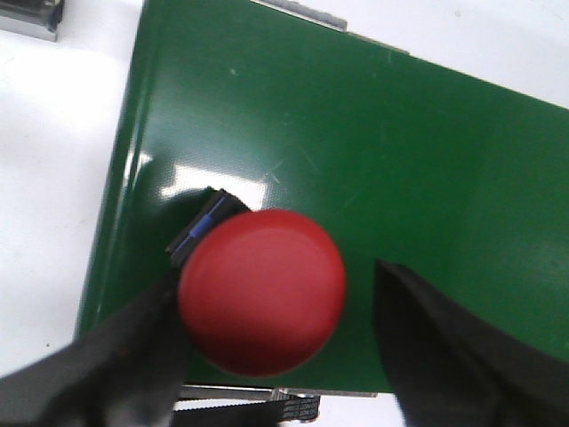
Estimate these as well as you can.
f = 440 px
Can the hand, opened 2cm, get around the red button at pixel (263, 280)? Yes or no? No
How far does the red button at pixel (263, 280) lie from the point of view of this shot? About 94mm
